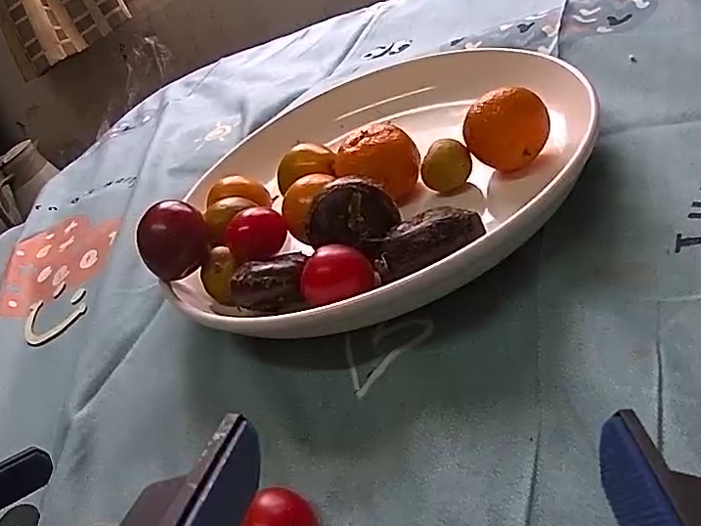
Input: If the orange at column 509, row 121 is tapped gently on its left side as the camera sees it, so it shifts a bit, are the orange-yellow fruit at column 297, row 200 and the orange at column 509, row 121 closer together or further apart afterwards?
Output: further apart
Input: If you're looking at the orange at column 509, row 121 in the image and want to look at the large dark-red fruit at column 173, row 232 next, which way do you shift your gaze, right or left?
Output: left
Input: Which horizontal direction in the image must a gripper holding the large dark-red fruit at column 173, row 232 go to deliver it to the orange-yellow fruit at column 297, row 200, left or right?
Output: right
